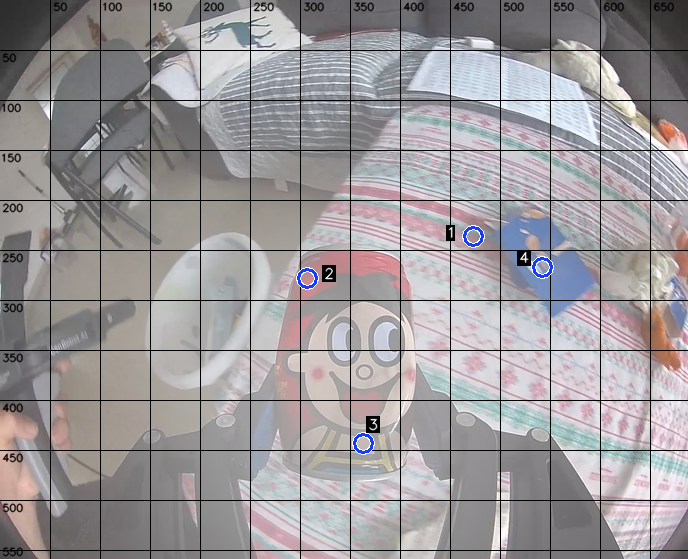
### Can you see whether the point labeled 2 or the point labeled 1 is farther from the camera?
the point labeled 1

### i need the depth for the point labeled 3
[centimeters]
roughly 7.7 cm

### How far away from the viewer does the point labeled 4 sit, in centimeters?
roughly 16.7 cm

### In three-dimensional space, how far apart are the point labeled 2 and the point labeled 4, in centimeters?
roughly 18.4 cm

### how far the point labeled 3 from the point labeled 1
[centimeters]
roughly 19.8 cm

